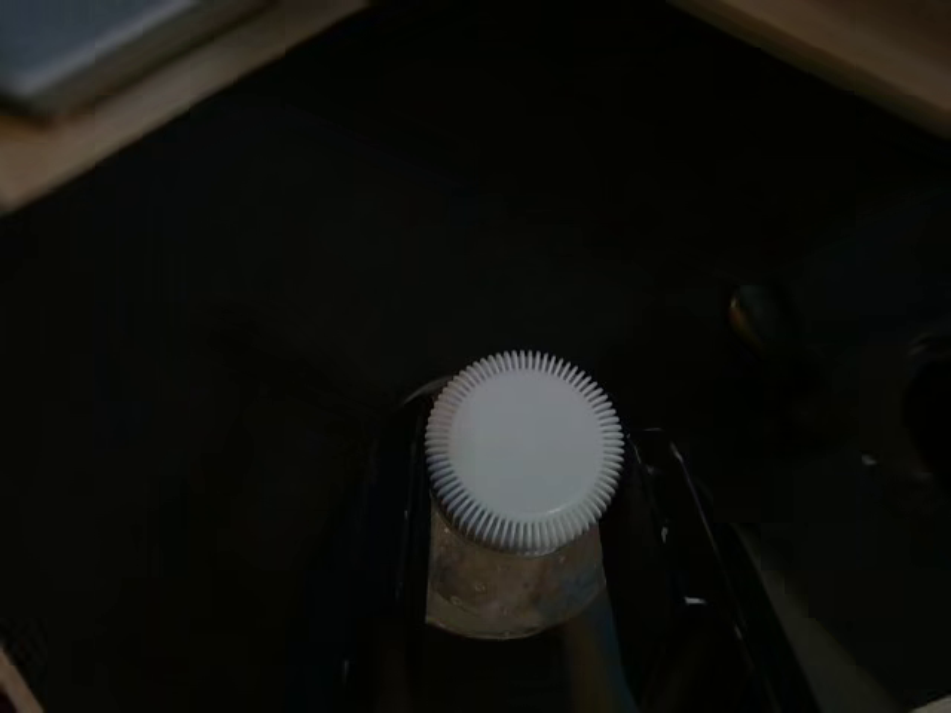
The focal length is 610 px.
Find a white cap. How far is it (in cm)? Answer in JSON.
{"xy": [523, 430], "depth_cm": 8.2}
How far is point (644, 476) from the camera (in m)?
0.083
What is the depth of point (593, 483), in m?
0.079
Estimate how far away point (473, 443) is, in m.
0.080
